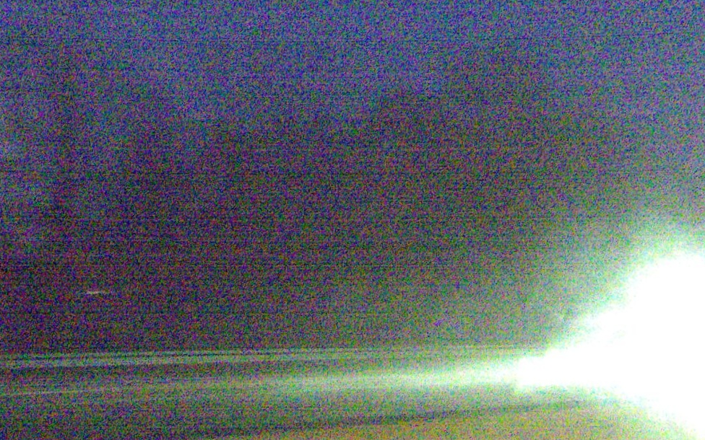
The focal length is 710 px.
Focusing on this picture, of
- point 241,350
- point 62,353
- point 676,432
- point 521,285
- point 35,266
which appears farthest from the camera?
point 521,285

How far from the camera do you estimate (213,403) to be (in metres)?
15.0

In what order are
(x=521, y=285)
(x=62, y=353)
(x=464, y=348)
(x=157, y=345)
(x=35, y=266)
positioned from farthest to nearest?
(x=521, y=285) > (x=464, y=348) > (x=35, y=266) > (x=157, y=345) > (x=62, y=353)

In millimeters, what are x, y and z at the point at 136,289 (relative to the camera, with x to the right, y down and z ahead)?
(-10874, 3361, 35026)

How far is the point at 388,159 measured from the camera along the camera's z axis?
1797 inches

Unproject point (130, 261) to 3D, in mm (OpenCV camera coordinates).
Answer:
(-11909, 2116, 37329)

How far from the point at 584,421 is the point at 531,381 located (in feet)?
55.2

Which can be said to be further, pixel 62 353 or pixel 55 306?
pixel 55 306

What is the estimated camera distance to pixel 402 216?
50478 millimetres

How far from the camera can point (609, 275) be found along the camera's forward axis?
63508 mm

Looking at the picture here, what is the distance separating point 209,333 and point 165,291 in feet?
11.1

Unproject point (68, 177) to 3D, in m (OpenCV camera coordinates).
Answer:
(-15.04, -2.21, 37.20)

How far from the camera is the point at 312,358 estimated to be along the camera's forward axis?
33.8m

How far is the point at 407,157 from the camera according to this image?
4575cm

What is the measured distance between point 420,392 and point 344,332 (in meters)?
21.9

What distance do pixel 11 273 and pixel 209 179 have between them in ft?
61.3

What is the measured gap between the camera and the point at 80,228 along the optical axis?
133ft

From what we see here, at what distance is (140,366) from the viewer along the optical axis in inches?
1129

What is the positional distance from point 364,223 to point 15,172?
2054 cm

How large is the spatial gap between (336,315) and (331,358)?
22.3 feet

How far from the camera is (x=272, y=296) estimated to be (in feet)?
130

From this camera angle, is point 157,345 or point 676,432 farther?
point 157,345

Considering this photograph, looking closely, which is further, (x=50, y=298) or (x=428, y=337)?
(x=428, y=337)
